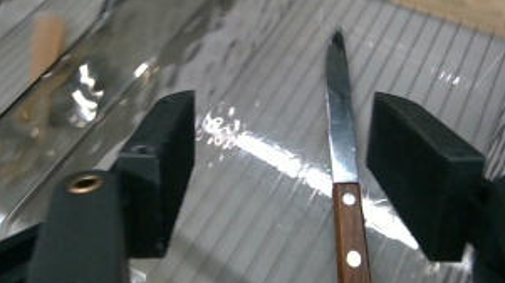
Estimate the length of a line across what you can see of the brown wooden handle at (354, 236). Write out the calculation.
Physical size ≈ 1.3 cm
Opposite edges: (337, 238), (365, 235)
Apparent size = √((365 − 337)² + (238 − 235)²) = 28 px
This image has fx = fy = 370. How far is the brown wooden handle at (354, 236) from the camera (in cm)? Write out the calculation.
Depth = focal length × physical size ÷ apparent size = 370 × 1.3 ÷ 28 = 17.2 cm
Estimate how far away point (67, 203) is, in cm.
6.2
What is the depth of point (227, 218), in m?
0.195
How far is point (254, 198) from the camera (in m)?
0.199
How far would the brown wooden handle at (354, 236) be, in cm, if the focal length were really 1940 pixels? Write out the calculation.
Depth = focal length × physical size ÷ apparent size = 1940 × 1.3 ÷ 28 = 90.1 cm
